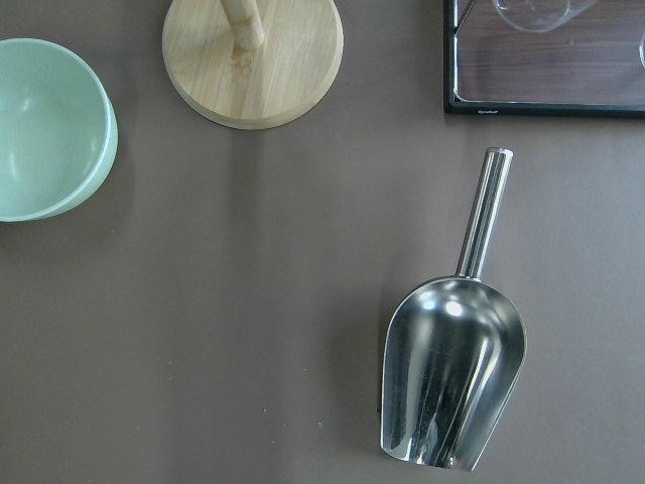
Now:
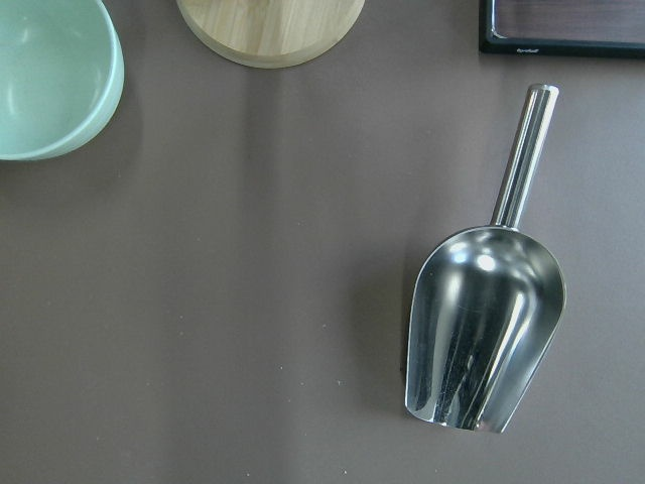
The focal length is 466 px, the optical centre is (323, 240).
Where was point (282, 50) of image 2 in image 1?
[264, 114]
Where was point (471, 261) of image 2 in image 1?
[439, 307]
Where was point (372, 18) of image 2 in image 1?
[346, 83]
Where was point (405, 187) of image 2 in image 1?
[379, 237]
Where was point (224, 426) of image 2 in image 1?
[211, 467]
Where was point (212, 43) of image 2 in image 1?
[199, 108]
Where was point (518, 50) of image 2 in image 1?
[479, 112]
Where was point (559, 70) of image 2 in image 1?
[519, 128]
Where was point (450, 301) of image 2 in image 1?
[422, 345]
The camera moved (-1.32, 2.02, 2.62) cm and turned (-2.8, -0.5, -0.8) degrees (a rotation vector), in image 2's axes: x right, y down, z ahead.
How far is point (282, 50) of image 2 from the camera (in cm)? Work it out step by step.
Match in image 1: (264, 114)
Lens distortion: small
Without the rotation = (264, 114) rotated by (2.8, 0.5, 0.8) degrees = (269, 89)
Shift in y = 89 − 50 = 39 px
Pixels from centre = 89 − 240 = -151 px
Depth = (focal length × move down − pixels from centre × move ahead) / shift = (466 × 2.02 − (-151) × 2.62) / 39 = (941.32 − (-395.62)) / 39 = 1336.94 / 39 = 34.3 cm
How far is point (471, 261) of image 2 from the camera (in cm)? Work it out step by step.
Match in image 1: (439, 307)
Lens distortion: small
Without the rotation = (439, 307) rotated by (2.8, 0.5, 0.8) degrees = (442, 286)
Shift in x = 442 − 471 = -29 px
Pixels from centre = 442 − 323 = 119 px
Depth = (focal length × move right − pixels from centre × move ahead) / shift = (466 × (-1.32) − 119 × 2.62) / (-29) = (-615.12 − 311.78) / (-29) = -926.9 / (-29) = 32.0 cm
